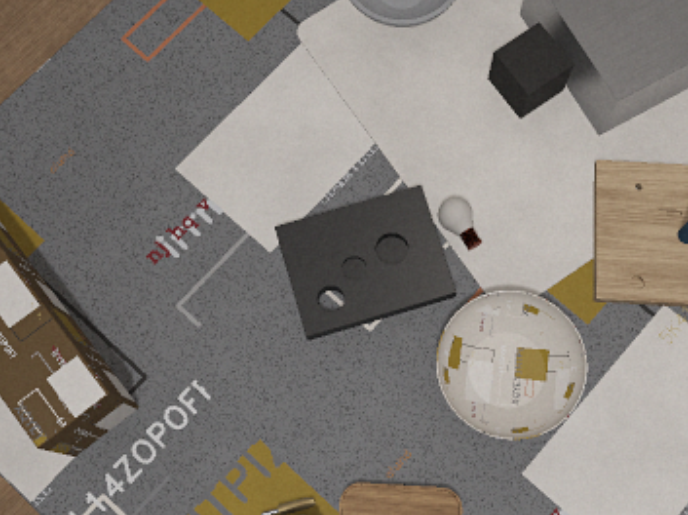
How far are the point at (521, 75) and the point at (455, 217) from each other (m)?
0.13
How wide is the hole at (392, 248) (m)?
0.03
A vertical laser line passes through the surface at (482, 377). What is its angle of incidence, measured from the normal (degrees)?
1
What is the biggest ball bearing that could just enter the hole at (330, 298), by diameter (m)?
0.02
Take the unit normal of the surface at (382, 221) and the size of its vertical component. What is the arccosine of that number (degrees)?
0
